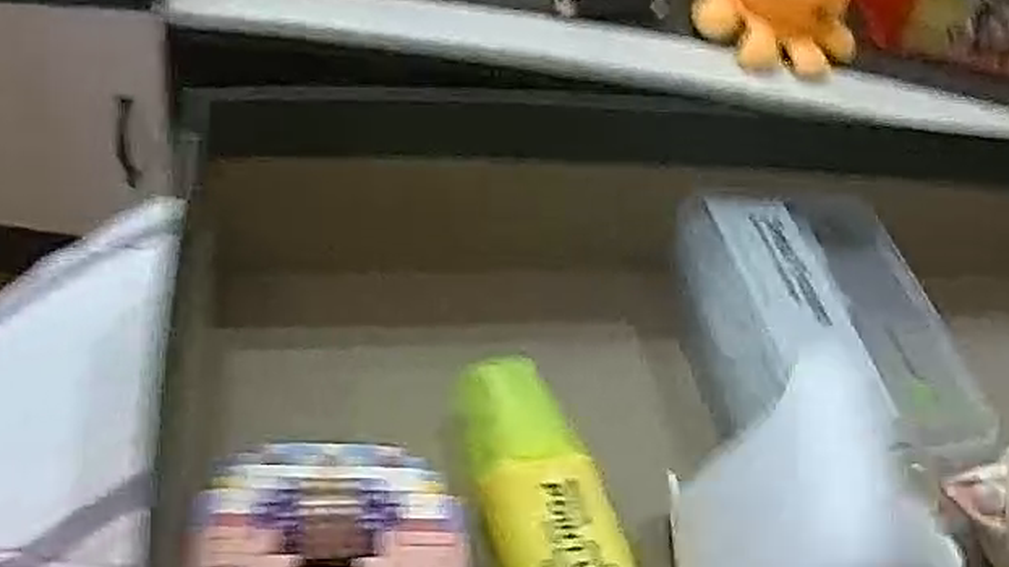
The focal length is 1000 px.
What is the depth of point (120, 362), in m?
0.235
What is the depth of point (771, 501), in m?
0.175
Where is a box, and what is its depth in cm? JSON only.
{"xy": [985, 8], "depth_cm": 105.9}
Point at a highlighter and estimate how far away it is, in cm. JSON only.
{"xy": [562, 556], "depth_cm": 19.4}
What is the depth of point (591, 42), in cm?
99.1
